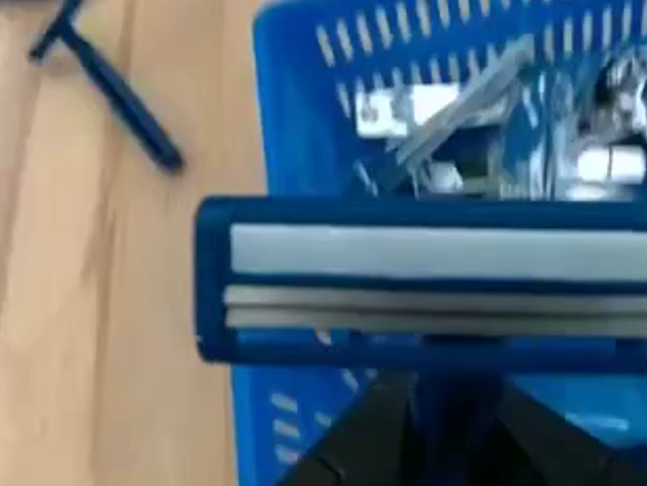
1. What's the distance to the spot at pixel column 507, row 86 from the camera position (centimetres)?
23.5 centimetres
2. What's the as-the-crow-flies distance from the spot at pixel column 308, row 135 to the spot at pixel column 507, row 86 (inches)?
2.8 inches
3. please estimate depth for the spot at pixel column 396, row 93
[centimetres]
24.5 centimetres
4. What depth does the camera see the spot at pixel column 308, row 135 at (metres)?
0.225 metres
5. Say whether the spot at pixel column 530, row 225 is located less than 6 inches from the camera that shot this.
Yes
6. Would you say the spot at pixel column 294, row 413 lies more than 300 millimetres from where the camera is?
No
